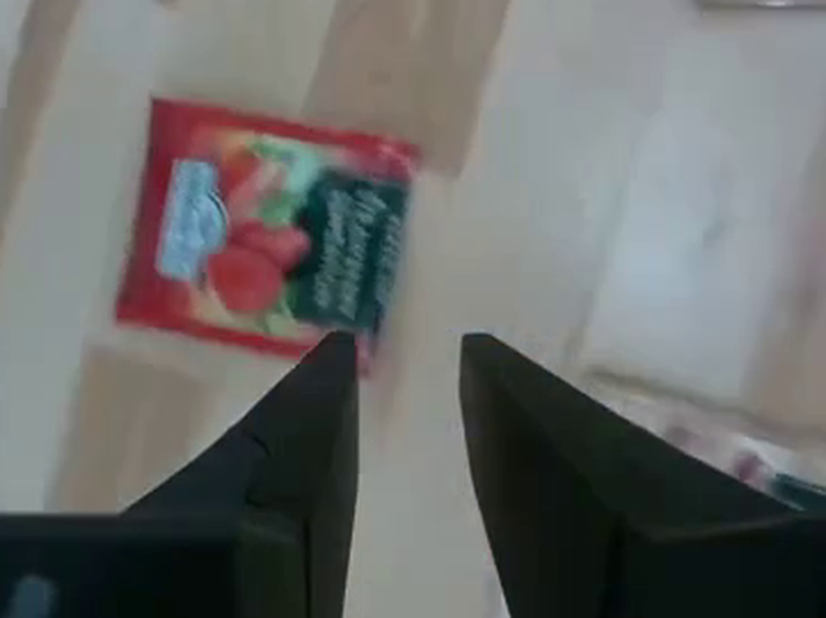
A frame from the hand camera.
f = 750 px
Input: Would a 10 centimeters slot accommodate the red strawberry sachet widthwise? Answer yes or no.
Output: Yes.
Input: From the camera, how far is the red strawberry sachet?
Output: It's 20.7 centimeters away.
